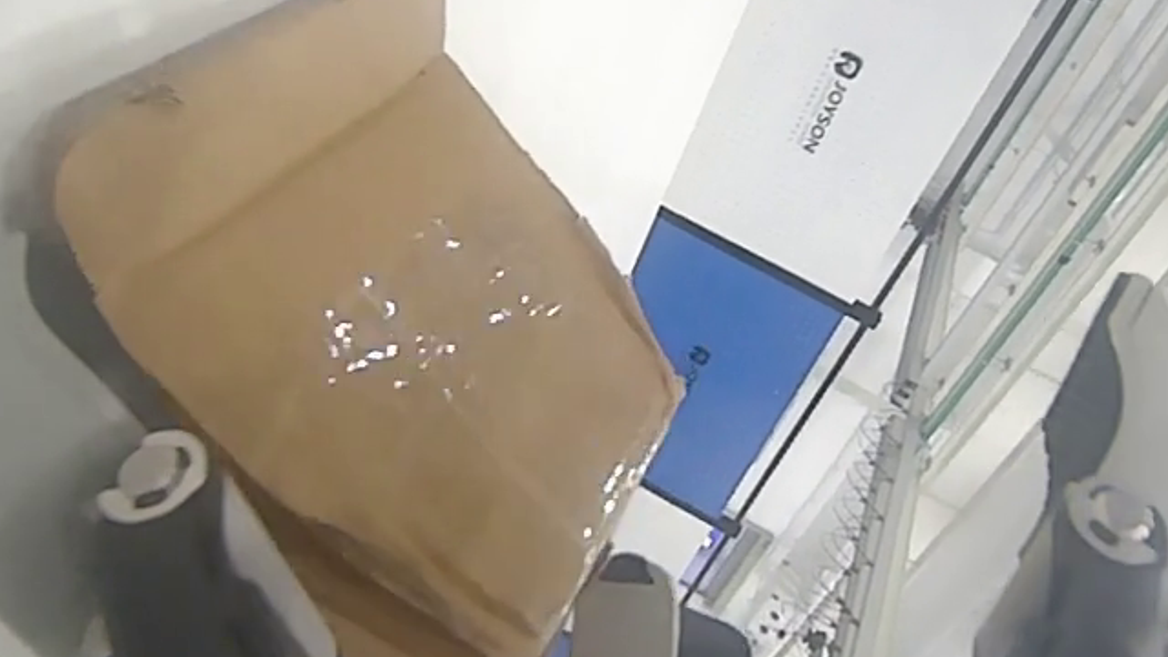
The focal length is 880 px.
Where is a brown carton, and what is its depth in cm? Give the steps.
Pixel: (438, 393)
Opposite edges: (208, 46), (563, 618)
Span in the image = sqrt((563 - 208)^2 + (618 - 46)^2) = 673 px
True span: about 9.8 cm
Distance = focal length * true span / span in the image = 880 * 9.8 / 673 = 12.8 cm
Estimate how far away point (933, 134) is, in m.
2.99
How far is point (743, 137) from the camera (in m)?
3.29
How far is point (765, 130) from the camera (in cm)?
324.3
